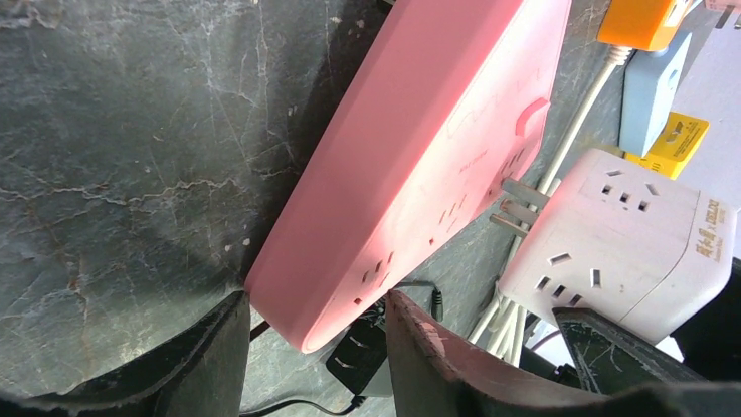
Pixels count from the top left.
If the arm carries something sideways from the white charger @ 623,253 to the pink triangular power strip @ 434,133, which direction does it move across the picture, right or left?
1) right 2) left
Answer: 2
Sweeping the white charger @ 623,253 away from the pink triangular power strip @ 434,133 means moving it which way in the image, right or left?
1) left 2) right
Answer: 2
